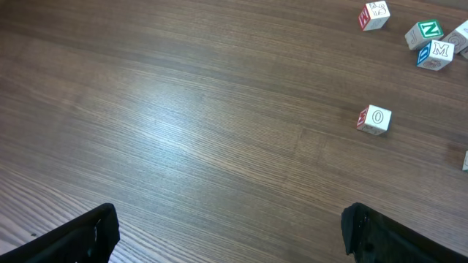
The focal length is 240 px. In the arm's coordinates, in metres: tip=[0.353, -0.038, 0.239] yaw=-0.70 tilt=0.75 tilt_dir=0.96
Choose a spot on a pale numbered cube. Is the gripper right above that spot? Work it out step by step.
Pale numbered cube: at (436, 53)
Spot straight below the gripper: (246, 207)
Gap right in the image ~ 0.278 m
Gap up in the image ~ 0.216 m
Image right, in the arm's axes = (cos(yaw), sin(yaw)) = (cos(-0.70), sin(-0.70)) = (0.765, -0.644)
Image up, in the arm's axes = (-sin(yaw), cos(yaw)) = (0.644, 0.765)
Move = gap right * image right + gap up * image up = 0.278 * (0.765, -0.644) + 0.216 * (0.644, 0.765) = (0.352, -0.014) m
Target = tip + move = (0.353, -0.038) + (0.352, -0.014) = (0.705, -0.052) m
Distance to move = sqrt(0.352**2 + (-0.014)**2) = 0.352 m
Lined up (within 0.02 m)? 0.352 >= 0.02, so no
